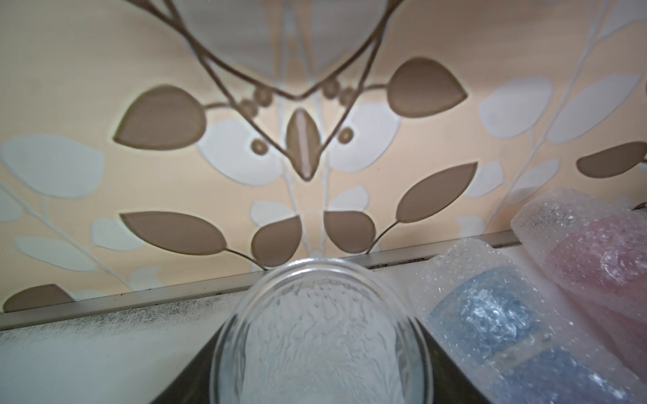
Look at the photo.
Compute the up-down displacement of the bubble wrap at pixel x=517, y=348 from the gripper's pointing axis in the gripper's frame. I need it in centimetres. Roughly is fine.
8 centimeters down
How far to the side of the end effector does the bubble wrap at pixel x=517, y=348 lie, in centimetres? Roughly is fine.
14 centimeters to the right
What forward distance along the gripper's pointing direction separates the fingertips from the bubble wrap at pixel x=517, y=348, in centimetres? Roughly is fine.
4 centimeters
